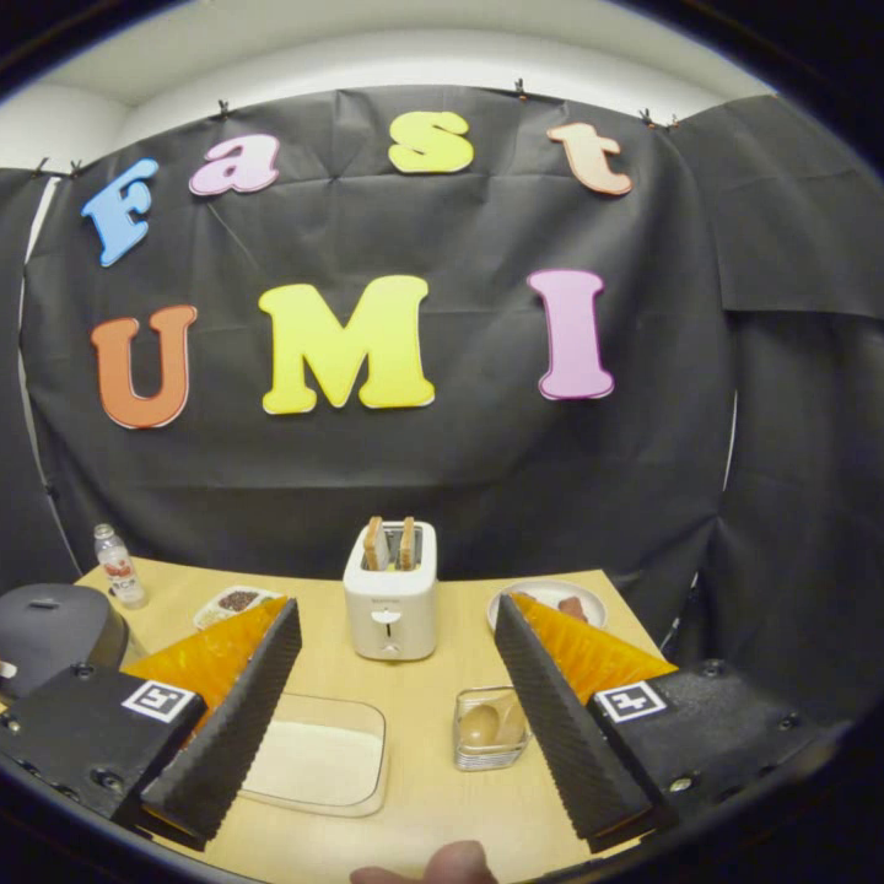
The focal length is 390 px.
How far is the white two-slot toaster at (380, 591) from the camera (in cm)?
50.8
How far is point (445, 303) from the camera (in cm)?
77.0
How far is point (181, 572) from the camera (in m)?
0.77
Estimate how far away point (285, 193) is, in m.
0.72
